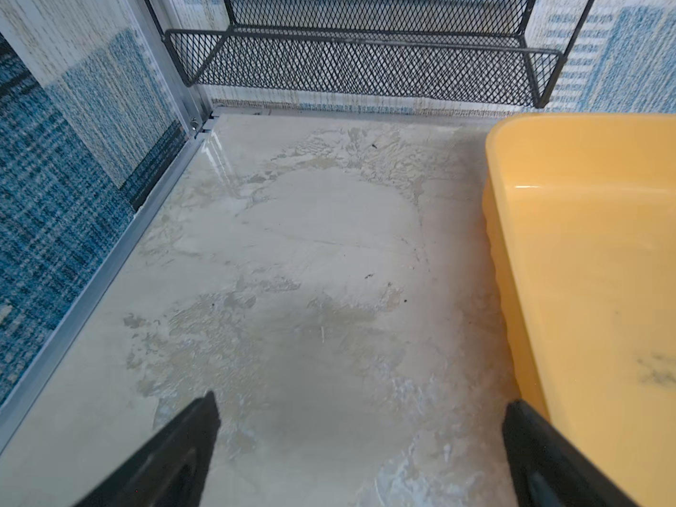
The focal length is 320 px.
How far apart sideways are the gripper tips and the yellow tray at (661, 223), and in what direction? (Unit: millimetres) A rough figure will do.

262 to the right

What's the distance to the yellow tray from the camera position? (Unit: millimetres) A rough figure will do.

281

